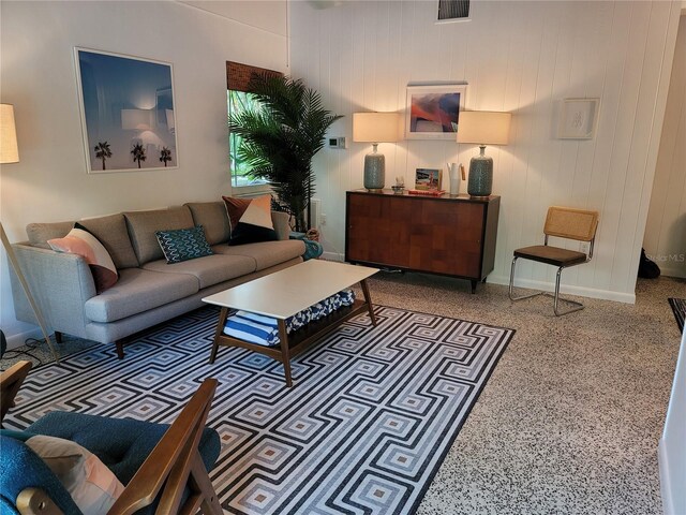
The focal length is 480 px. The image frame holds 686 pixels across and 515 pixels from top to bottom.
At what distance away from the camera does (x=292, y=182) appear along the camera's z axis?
16.3 ft

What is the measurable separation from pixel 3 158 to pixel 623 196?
4512mm

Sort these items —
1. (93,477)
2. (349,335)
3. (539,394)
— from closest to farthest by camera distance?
(93,477), (539,394), (349,335)

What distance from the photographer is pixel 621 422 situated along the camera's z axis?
2.40m

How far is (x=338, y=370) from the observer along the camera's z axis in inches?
115

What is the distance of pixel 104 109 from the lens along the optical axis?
353 cm

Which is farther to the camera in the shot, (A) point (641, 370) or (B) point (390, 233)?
(B) point (390, 233)

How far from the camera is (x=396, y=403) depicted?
2564 mm

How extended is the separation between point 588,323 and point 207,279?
2910mm

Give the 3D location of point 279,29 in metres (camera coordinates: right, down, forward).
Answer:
(-0.68, -2.42, 5.13)

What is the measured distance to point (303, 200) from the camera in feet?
16.8

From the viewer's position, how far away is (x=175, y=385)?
2.74 metres

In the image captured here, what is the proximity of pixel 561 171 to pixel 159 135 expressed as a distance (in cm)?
348

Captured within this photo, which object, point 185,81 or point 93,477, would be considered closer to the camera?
point 93,477

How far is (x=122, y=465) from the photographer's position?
1.41m

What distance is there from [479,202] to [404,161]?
3.52 feet

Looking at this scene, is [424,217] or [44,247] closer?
[44,247]

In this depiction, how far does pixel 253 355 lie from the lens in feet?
10.3

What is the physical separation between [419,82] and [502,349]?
278 centimetres

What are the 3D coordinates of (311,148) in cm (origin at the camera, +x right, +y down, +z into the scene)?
(-33, -112, 497)

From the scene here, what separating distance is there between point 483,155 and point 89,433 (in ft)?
12.9

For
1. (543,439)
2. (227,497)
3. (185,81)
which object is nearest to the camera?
(227,497)

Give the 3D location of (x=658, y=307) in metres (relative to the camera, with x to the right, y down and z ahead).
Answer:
(2.68, 0.42, 4.09)
